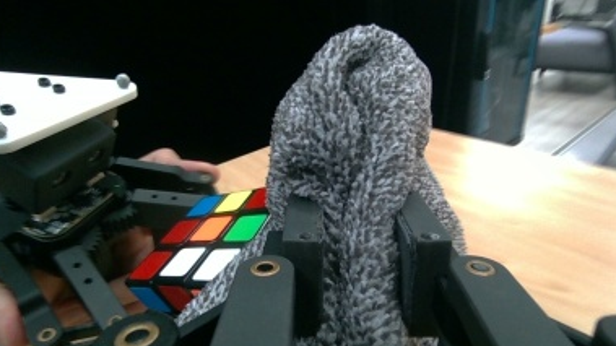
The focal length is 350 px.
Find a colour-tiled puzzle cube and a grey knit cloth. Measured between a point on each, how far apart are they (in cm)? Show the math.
Colour-tiled puzzle cube: at (202, 244), depth ≈ 13.6 cm
Grey knit cloth: at (353, 114), depth ≈ 8.6 cm
Offset across the image ≈ 6.7 cm
Depth offset = 13.6 − 8.6 = 5.0 cm
Distance = √(offset across the image² + depth offset²) = √(6.7² + 5.0²) = 8.4 cm
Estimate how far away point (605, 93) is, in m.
2.576
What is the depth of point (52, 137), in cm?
14.8
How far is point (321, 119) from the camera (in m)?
0.086
